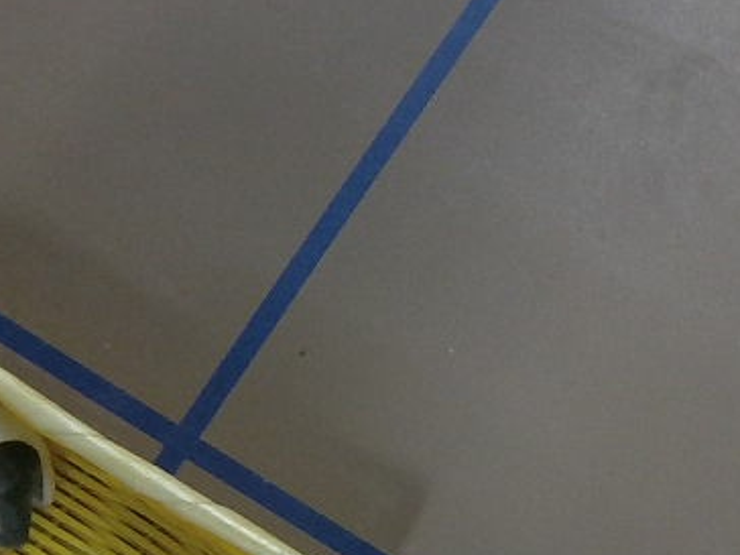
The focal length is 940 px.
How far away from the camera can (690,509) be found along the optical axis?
0.390 metres

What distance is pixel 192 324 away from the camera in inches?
15.56

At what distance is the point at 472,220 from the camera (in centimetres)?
39.9

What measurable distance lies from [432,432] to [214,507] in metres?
0.112

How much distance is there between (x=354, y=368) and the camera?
39.4 centimetres

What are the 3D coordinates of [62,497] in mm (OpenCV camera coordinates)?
(-120, 87, 381)

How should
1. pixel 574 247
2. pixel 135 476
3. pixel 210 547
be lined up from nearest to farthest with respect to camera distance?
1. pixel 135 476
2. pixel 210 547
3. pixel 574 247

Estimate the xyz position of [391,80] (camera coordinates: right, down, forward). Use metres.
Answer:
(0.009, -0.084, 0.403)

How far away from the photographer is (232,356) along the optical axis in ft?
1.294

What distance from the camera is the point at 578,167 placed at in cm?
40.0

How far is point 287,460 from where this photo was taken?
1.282ft

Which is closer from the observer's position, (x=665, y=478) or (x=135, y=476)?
(x=135, y=476)

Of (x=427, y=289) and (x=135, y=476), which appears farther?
(x=427, y=289)

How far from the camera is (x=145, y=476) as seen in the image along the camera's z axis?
1.007 feet

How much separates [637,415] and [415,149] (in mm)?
149

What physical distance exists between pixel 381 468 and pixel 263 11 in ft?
0.649

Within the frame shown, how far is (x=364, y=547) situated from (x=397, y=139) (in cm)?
17.2

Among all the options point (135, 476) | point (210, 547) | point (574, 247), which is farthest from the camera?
point (574, 247)

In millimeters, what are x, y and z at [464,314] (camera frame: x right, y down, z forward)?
(40, 16, 396)

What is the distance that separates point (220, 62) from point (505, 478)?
211mm

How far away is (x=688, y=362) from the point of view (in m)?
0.394

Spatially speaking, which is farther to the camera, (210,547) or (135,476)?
(210,547)
